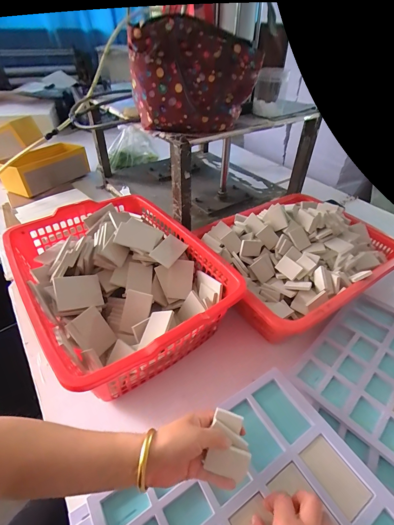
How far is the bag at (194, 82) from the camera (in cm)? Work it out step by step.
Endpoints: (129, 64), (262, 64)
Real span ≈ 28.1 cm
Apparent span = 262 - 129 = 133 px
Focal length ≈ 280 px
Distance = focal length * real span / apparent span = 280 * 28.1 / 133 = 59.2 cm
